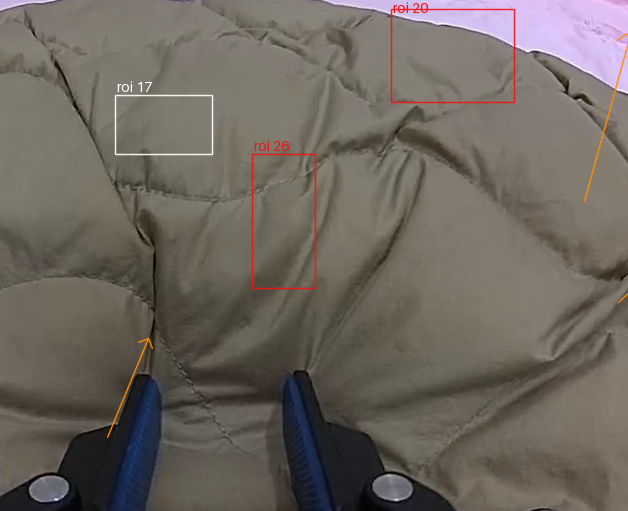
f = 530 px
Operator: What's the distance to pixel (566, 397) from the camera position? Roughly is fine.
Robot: That's 107 mm.
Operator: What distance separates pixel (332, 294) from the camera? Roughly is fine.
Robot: 121 mm, roughly.
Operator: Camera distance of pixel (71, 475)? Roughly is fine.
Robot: 76 mm or so.
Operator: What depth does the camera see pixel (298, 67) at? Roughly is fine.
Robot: Estimated at 157 mm.
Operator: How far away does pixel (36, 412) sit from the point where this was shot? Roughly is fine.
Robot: Somewhere near 101 mm.
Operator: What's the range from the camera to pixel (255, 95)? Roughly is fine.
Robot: 146 mm.
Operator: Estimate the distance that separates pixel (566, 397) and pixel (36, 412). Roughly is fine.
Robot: Looks like 119 mm.
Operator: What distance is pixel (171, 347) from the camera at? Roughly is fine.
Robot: The camera is 117 mm from pixel (171, 347).
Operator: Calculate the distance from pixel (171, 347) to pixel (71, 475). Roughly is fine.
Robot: I'd say 45 mm.
